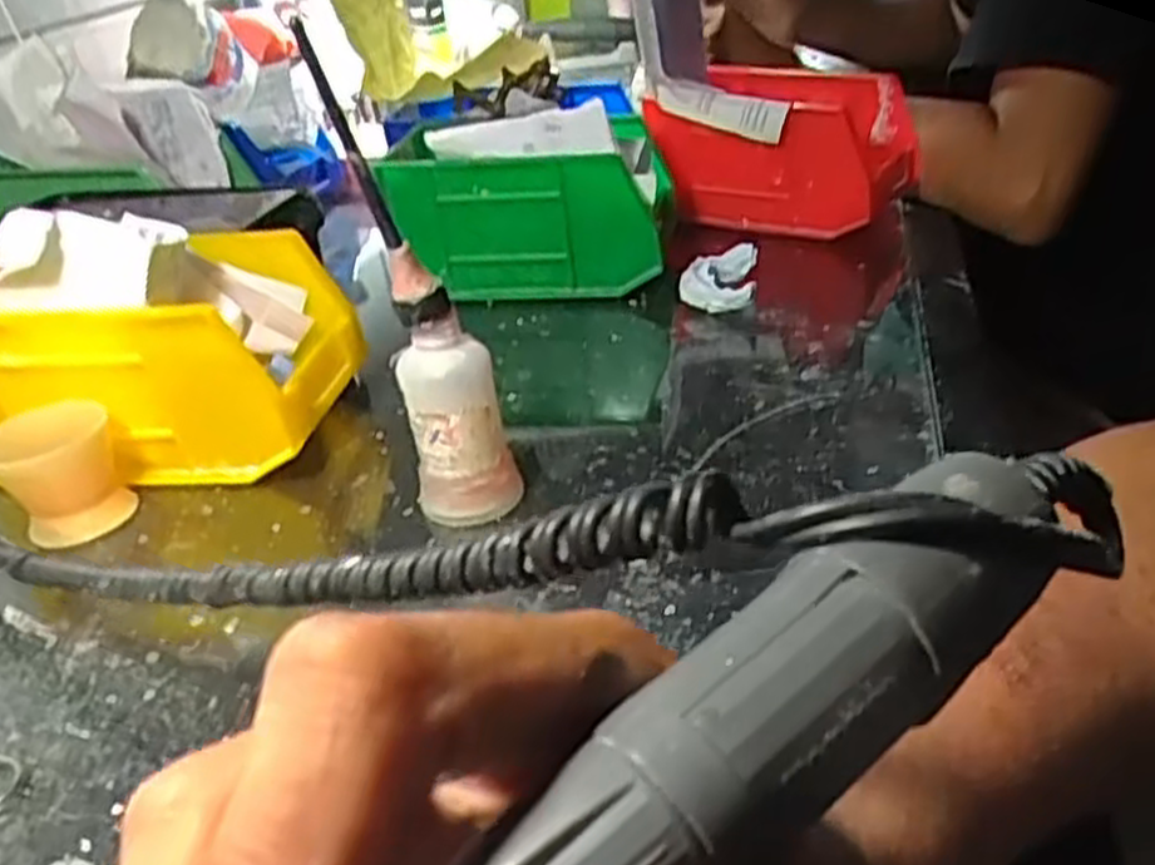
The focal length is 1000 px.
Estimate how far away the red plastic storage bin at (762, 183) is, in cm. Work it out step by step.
Edges: (646, 129), (917, 145)
Actual span ~ 18.8 cm
Apparent span = sqrt((917 - 646)**2 + (145 - 129)**2) = 271 px
Distance from the camera = focal length * actual span / apparent span = 1000 * 18.8 / 271 = 69.4 cm
